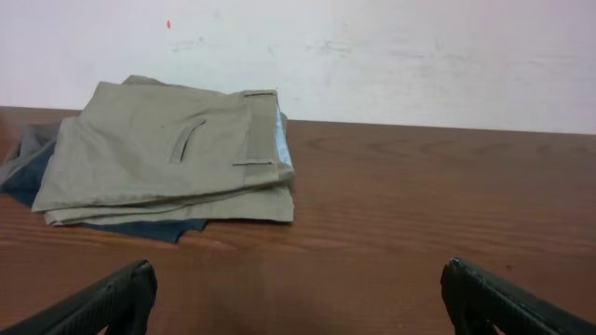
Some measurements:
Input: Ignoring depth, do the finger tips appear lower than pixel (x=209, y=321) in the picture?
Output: no
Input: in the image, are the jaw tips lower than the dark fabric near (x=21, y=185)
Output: yes
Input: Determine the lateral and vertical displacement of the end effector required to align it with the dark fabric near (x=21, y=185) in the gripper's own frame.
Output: left: 0.34 m, down: 0.11 m
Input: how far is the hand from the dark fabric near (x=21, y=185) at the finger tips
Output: approx 0.43 m
